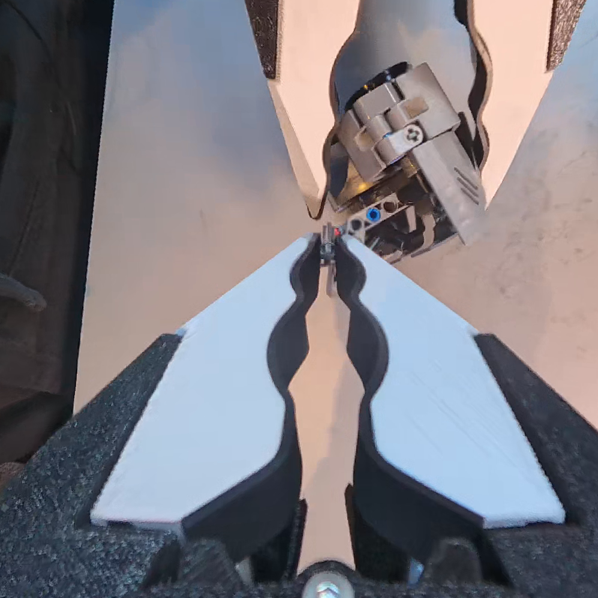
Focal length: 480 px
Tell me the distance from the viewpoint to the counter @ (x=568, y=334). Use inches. 9 inches
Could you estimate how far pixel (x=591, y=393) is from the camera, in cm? 23 centimeters
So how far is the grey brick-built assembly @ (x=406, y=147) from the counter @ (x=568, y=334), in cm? 14 centimeters
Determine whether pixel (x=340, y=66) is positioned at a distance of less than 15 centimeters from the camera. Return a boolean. False
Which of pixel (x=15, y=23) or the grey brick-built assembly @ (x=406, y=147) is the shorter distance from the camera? The grey brick-built assembly @ (x=406, y=147)
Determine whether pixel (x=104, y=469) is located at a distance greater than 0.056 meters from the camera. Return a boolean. True
